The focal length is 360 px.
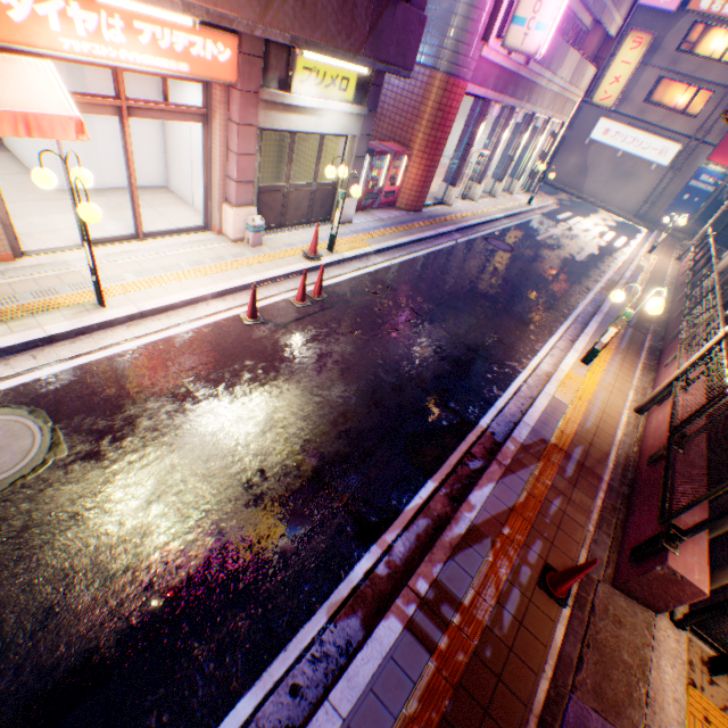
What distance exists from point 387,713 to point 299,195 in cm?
1081

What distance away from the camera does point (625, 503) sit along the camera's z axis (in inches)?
245

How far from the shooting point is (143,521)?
4.31 m

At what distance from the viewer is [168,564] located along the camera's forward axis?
13.3 ft

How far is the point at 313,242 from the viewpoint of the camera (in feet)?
31.1

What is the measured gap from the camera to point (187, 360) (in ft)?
20.7

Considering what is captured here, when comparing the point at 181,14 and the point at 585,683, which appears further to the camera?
the point at 181,14

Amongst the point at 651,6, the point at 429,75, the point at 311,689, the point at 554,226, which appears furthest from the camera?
the point at 651,6

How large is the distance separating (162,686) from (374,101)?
40.8 ft

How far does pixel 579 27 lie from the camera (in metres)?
19.7

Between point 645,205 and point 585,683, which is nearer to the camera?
point 585,683

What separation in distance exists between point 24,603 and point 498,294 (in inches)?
483

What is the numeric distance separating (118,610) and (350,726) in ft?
8.27

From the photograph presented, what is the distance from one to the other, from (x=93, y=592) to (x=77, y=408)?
2545mm

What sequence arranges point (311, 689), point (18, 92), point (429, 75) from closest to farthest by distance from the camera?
point (311, 689)
point (18, 92)
point (429, 75)

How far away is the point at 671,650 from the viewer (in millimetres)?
4395

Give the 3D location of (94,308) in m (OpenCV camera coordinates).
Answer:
(-4.68, -0.96, 6.34)

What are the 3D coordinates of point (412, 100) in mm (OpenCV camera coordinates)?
(1720, -9371, 12953)

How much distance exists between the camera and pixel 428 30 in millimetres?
11820

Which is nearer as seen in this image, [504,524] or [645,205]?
[504,524]

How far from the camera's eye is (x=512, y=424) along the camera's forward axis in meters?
7.30

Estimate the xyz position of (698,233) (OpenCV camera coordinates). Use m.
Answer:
(19.01, -7.39, 20.66)

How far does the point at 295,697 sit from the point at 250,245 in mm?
8837
